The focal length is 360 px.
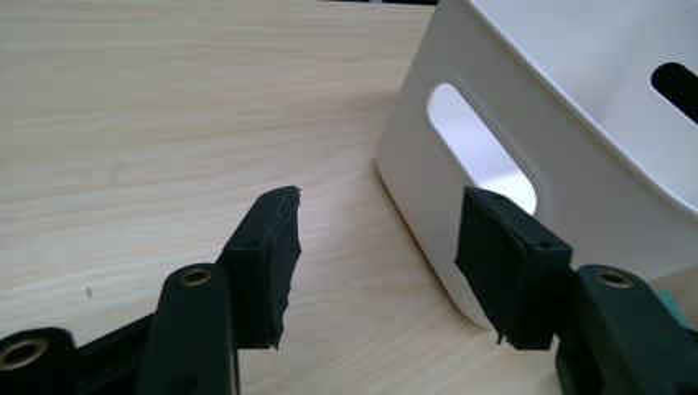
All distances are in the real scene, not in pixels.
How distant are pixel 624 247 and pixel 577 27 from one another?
23.8 cm

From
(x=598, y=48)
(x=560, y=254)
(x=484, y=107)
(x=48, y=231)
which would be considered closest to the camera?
(x=560, y=254)

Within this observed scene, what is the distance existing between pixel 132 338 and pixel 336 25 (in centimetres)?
40.5

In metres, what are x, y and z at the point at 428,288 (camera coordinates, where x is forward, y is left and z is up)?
(0.241, -0.054, -0.062)

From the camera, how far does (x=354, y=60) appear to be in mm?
373

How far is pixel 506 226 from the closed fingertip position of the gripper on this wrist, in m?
0.042

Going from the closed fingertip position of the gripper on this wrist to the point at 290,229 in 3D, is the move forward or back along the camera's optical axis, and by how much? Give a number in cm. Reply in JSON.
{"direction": "back", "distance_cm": 2.3}

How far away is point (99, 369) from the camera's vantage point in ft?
0.199

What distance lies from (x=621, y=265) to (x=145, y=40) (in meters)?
0.366

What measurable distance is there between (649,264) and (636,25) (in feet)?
0.920

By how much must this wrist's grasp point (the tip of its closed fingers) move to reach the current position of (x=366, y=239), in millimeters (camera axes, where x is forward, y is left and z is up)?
(137, -3, -22)

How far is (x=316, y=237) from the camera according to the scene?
241mm

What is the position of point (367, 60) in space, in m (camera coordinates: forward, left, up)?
(0.380, -0.020, 0.146)

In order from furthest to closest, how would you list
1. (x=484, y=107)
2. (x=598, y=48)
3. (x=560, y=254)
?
(x=598, y=48), (x=484, y=107), (x=560, y=254)

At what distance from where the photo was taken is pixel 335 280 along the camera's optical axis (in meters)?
0.227

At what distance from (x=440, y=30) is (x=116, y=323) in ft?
0.737

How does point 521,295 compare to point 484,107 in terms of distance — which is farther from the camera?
point 484,107

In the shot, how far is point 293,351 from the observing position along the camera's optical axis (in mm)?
197

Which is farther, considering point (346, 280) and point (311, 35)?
point (311, 35)

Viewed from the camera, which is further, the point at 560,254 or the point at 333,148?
the point at 333,148

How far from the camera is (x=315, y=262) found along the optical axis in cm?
23.0

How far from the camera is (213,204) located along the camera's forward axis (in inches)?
9.23

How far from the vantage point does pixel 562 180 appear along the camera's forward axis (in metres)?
0.142

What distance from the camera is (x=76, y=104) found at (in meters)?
0.251

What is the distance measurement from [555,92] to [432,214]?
0.347 ft

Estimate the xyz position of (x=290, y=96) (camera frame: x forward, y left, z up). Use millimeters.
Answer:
(314, 51, 89)

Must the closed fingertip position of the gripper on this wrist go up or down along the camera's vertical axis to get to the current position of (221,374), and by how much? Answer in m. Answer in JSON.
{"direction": "down", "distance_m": 0.017}
